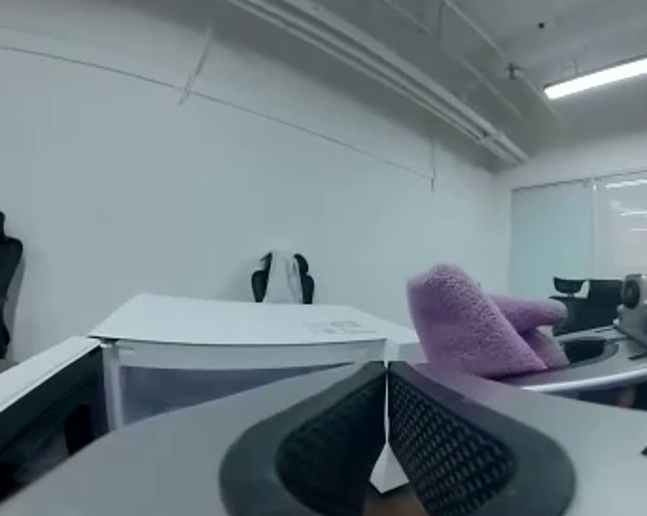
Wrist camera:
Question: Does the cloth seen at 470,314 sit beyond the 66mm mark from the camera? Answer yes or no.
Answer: yes

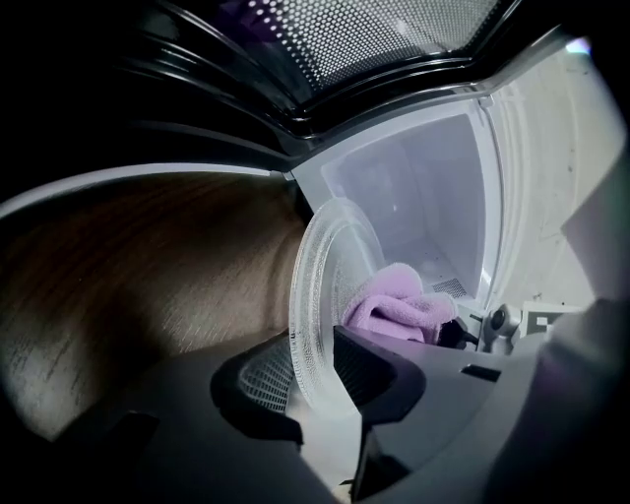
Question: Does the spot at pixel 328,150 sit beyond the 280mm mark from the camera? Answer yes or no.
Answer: no

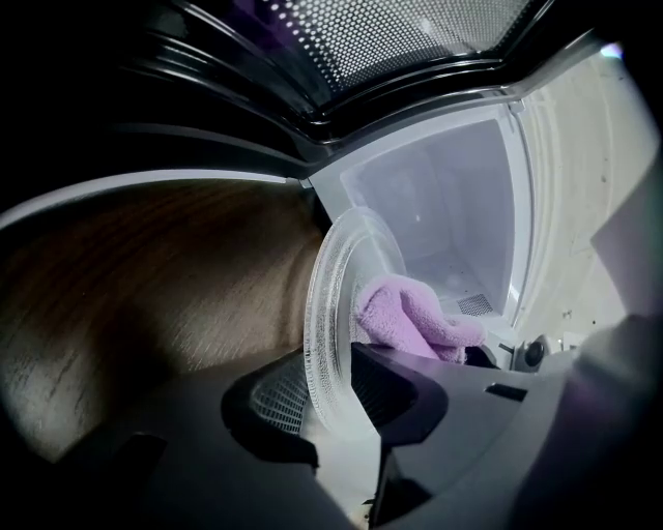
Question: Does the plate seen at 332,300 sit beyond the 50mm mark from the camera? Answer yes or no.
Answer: yes

